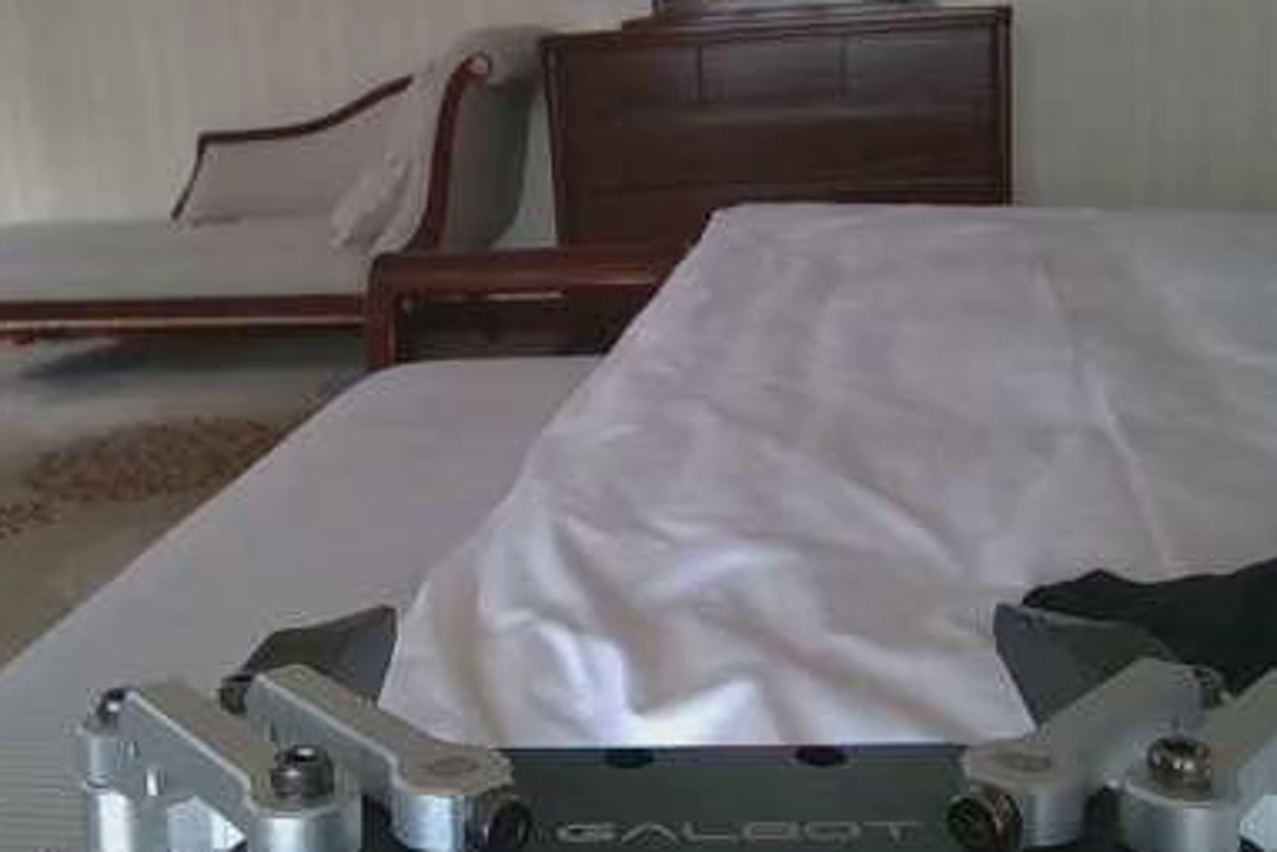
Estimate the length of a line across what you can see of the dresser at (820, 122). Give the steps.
Physical size ≈ 112.4 cm
Edges: (551, 131), (1006, 116)
Size in pixels = √((1006 − 551)² + (131 − 116)²) = 455 px
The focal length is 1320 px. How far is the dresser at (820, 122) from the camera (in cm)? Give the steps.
Depth = focal length × physical size ÷ size in pixels = 1320 × 112.4 ÷ 455 = 326.1 cm
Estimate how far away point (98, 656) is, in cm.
105.5
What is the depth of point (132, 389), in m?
3.527
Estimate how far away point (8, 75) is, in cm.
407.7
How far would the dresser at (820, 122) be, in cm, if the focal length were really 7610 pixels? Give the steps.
Depth = focal length × physical size ÷ size in pixels = 7610 × 112.4 ÷ 455 = 1879.9 cm
